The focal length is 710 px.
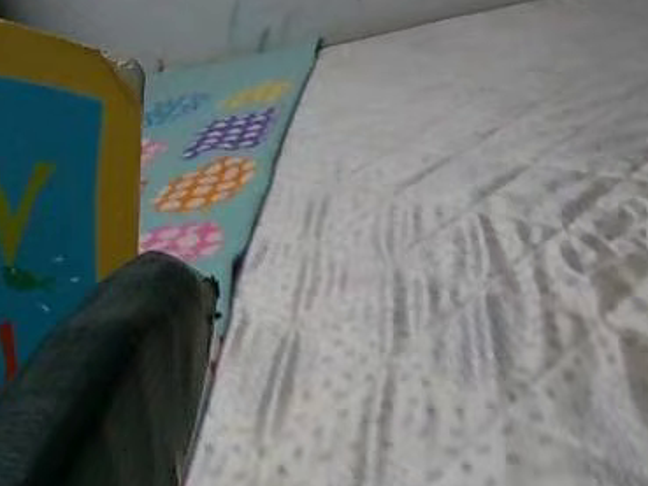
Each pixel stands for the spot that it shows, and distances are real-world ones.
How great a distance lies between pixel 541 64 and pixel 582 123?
0.23 meters

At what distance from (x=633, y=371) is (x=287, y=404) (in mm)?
208

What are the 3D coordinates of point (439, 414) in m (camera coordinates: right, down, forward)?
(0.066, 0.098, 0.403)

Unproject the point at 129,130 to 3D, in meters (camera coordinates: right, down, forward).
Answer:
(-0.060, -0.034, 0.229)

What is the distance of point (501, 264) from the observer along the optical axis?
1.718 ft

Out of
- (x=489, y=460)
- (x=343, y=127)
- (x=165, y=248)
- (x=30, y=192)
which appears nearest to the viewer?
(x=30, y=192)

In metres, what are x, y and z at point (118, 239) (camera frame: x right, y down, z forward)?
(-0.062, -0.001, 0.225)

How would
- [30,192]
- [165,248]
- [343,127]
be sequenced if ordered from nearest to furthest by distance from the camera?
[30,192] < [165,248] < [343,127]

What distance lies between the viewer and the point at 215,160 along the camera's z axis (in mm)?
894

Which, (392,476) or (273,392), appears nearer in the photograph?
(392,476)

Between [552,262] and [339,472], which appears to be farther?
[552,262]

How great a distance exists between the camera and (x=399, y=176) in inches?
28.37

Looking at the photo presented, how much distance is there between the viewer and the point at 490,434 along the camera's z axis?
37.7 cm

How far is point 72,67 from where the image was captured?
212 mm

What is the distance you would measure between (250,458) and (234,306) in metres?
0.18

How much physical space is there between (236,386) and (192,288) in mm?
400

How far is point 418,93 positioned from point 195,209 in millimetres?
345

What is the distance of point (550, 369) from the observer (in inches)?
16.06

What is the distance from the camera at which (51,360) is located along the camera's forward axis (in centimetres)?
7.2

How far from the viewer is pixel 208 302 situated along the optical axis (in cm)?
10.4

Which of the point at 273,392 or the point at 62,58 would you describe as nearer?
the point at 62,58

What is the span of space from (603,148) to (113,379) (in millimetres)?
653

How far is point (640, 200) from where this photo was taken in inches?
21.59
